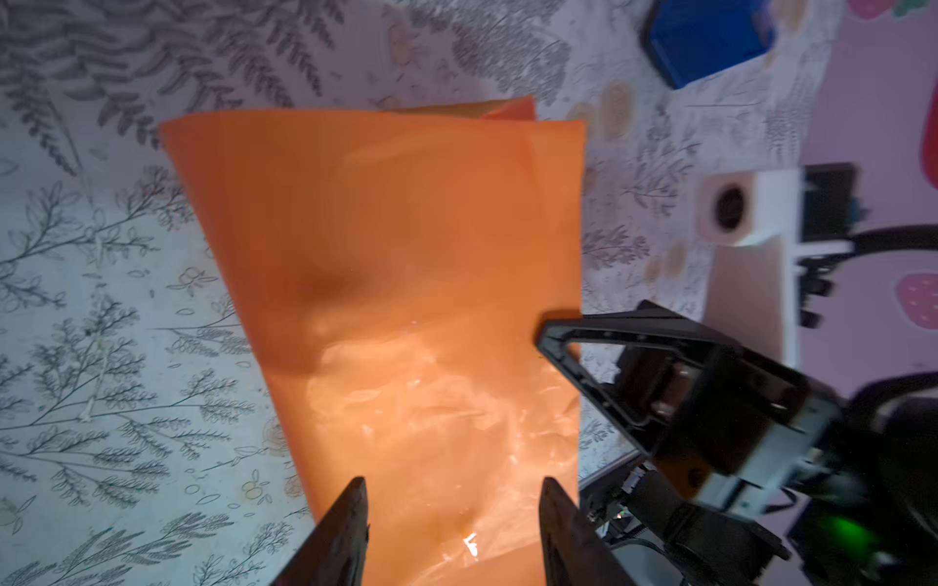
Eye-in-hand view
Should the robot shift its gripper right or left to make more space between the gripper and the paper near (406, 255)?
[A] right
[B] left
Answer: A
is the paper near (406, 255) down or up from the blue tape dispenser near (712, 35) in the photo? choose one
[A] down
[B] up
Answer: A
The paper near (406, 255) doesn't move. Which way, right or left, does the blue tape dispenser near (712, 35) need to travel in the image to reach it?
[A] right
[B] left
Answer: B
does moving the blue tape dispenser near (712, 35) to the paper near (406, 255) mean bringing it closer to the camera or farther from the camera?
[A] closer
[B] farther
Answer: A
